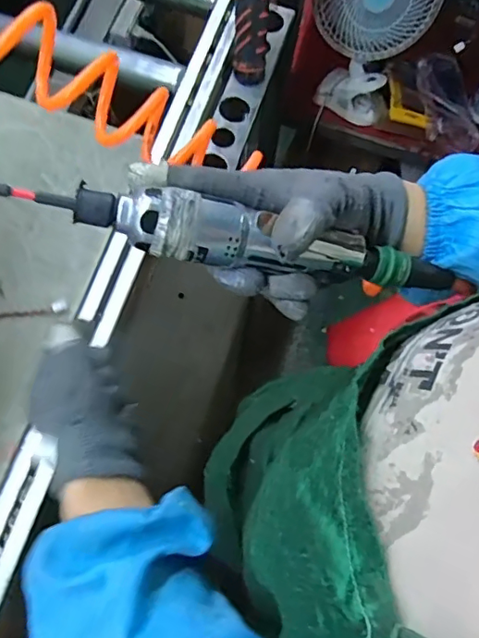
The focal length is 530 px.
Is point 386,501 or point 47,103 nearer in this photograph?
point 386,501

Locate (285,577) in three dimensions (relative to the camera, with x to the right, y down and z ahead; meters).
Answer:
(0.021, 0.121, 0.247)

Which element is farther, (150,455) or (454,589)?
(150,455)

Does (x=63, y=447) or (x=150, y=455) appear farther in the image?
(x=150, y=455)

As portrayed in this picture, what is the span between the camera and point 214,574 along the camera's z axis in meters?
0.465

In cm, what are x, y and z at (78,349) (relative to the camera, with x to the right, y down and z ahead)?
(-11.9, 2.2, 38.4)

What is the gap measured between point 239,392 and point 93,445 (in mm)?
972

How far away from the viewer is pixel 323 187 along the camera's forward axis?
0.311 meters

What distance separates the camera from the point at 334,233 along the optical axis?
1.095 feet

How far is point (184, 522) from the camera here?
0.315 metres

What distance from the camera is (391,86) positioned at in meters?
1.014

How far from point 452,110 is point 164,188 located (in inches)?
35.97

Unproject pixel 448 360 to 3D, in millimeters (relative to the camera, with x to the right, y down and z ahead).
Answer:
(97, 19, 247)

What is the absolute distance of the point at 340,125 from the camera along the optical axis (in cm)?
109.7

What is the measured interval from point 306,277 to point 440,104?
2.862ft

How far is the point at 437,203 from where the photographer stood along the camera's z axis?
0.370m

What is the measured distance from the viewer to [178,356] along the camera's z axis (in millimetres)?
1261

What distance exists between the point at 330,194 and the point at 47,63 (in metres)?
0.215

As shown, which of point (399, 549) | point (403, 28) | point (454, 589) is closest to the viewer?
point (454, 589)

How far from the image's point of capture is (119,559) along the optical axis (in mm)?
292

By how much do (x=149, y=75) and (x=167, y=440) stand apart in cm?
80.6

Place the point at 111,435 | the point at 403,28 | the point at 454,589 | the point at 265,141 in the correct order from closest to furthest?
the point at 454,589 → the point at 111,435 → the point at 403,28 → the point at 265,141

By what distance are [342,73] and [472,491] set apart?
39.66 inches
